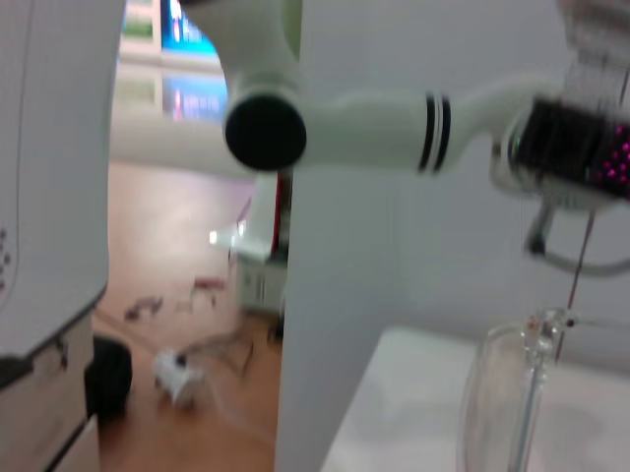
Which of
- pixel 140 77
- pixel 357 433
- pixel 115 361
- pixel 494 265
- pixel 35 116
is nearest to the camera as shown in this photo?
pixel 35 116

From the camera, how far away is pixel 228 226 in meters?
2.407

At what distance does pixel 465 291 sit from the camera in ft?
2.515

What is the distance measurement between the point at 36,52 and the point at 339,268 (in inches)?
23.78

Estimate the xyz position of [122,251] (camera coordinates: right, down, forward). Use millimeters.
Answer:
(-755, 50, 2267)

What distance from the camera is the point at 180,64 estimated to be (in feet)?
13.408

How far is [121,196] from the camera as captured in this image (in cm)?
272.5

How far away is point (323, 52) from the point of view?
723 millimetres

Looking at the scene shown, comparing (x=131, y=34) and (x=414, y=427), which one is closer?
(x=414, y=427)

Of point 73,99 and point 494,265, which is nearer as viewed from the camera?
point 73,99

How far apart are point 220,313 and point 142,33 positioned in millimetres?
2929

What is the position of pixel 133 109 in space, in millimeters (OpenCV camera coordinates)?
(-1088, -743, 3462)

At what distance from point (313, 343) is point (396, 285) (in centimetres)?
15.7

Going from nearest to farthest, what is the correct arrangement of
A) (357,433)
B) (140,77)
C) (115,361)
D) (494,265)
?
(357,433), (494,265), (115,361), (140,77)

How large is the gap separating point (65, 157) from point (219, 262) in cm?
201.5

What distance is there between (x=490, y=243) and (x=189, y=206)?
6.586 ft

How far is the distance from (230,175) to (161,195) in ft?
1.316

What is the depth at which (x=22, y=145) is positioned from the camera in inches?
9.14

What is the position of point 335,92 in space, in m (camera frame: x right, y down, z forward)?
(0.016, -0.179, 0.735)

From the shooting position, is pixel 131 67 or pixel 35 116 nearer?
pixel 35 116

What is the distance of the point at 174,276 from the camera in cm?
212.0

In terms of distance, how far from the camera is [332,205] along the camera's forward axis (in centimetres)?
78.3

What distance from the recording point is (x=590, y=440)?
24.31 inches
